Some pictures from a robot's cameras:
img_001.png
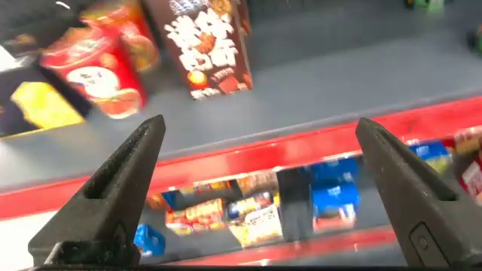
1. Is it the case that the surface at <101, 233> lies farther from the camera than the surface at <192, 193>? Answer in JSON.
{"answer": false}
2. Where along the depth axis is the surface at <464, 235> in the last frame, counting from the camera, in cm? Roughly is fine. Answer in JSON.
{"answer_cm": 6}
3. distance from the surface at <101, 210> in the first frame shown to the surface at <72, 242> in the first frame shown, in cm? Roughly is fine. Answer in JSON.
{"answer_cm": 1}
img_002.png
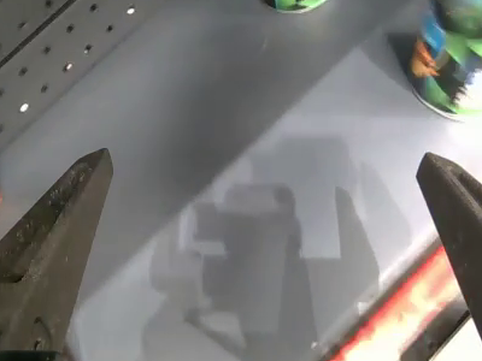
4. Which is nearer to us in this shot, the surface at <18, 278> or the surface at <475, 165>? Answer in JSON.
{"answer": "surface at <18, 278>"}
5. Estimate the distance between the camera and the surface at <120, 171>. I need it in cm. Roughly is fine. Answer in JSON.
{"answer_cm": 28}
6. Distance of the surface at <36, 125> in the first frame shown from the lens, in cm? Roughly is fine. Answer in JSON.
{"answer_cm": 37}
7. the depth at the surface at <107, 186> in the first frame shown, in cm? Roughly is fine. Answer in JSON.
{"answer_cm": 8}
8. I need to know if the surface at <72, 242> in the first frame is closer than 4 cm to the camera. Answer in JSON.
{"answer": false}
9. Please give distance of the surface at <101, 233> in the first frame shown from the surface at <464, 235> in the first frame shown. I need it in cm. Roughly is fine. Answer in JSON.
{"answer_cm": 10}
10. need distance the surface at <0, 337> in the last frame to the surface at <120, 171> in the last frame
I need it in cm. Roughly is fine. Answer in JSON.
{"answer_cm": 22}
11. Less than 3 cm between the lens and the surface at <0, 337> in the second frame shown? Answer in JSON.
{"answer": false}
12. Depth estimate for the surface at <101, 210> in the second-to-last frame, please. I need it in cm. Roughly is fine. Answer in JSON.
{"answer_cm": 7}
